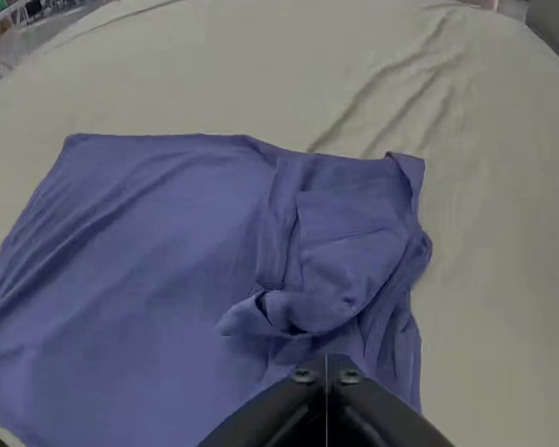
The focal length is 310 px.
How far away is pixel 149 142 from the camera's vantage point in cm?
39.7

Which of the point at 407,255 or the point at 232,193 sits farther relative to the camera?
the point at 232,193

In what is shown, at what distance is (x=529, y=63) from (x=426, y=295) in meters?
0.728

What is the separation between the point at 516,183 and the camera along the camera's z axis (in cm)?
30.5

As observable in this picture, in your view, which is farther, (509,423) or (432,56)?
(432,56)

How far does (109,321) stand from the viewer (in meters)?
0.251

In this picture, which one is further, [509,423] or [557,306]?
[557,306]

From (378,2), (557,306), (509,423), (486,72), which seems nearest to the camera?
(509,423)

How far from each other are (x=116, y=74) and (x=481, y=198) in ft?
2.326

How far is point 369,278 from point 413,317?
5.4 centimetres

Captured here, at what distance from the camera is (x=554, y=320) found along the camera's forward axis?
0.672 ft

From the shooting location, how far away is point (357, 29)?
586 mm

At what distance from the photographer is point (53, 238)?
31.3cm

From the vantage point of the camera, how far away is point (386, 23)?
61.3 cm

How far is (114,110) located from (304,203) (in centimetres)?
40.3

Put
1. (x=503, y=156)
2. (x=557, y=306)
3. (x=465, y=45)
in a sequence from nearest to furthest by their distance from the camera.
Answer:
1. (x=557, y=306)
2. (x=503, y=156)
3. (x=465, y=45)

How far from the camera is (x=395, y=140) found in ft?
1.178

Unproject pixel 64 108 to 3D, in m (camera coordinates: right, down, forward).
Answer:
(-0.450, -0.230, 0.510)

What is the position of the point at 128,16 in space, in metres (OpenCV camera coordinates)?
(-0.569, -0.727, 0.857)

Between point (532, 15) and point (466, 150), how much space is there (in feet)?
3.300

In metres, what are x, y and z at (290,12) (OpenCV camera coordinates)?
(0.011, -0.552, 0.679)

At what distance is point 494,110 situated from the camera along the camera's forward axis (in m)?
0.395

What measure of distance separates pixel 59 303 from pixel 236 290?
0.645 ft
